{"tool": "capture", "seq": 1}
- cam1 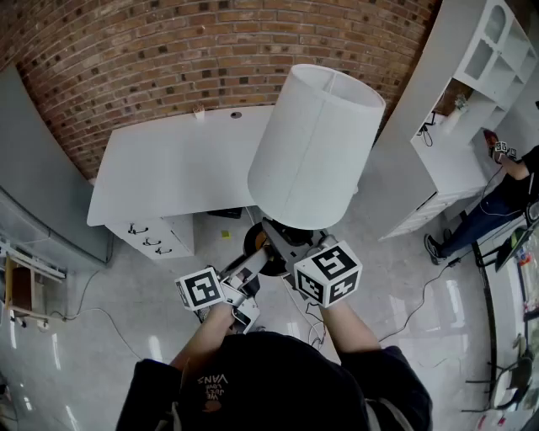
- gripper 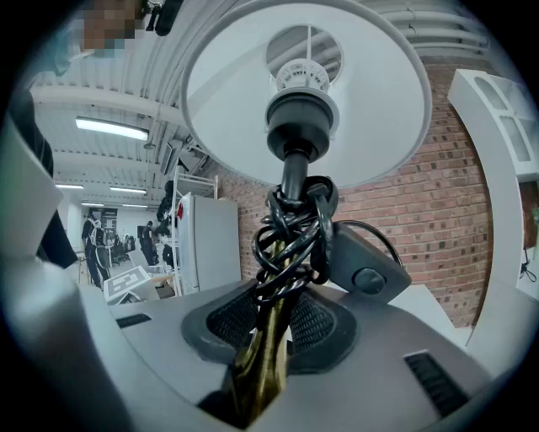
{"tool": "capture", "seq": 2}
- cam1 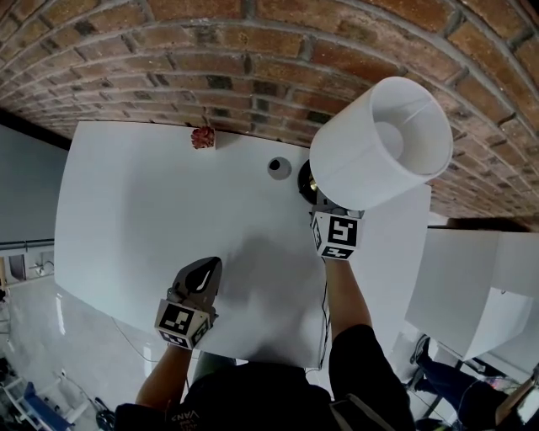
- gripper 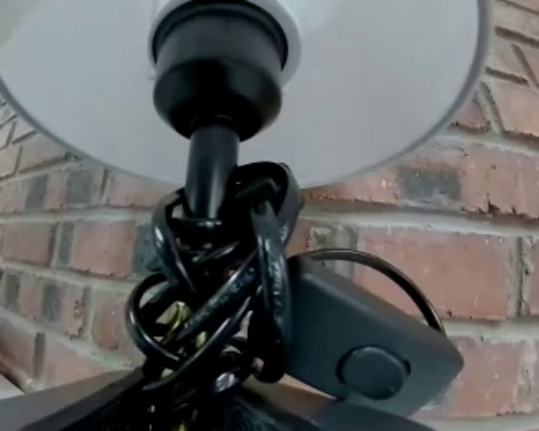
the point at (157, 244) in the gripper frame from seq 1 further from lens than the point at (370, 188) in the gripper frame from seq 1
Yes
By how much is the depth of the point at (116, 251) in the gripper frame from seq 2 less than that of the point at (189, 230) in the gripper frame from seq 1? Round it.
85 cm
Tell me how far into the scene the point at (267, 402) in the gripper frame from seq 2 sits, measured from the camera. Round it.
6 cm
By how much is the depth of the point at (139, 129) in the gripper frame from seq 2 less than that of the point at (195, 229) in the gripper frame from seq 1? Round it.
95 cm
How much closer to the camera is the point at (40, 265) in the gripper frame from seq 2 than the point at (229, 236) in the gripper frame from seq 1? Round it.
117 cm
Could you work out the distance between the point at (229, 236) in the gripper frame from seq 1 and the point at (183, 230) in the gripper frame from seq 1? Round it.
48 cm
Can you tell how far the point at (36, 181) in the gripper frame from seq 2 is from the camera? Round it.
19 cm
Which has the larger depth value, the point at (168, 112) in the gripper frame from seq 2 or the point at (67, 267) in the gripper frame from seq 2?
The point at (67, 267) in the gripper frame from seq 2
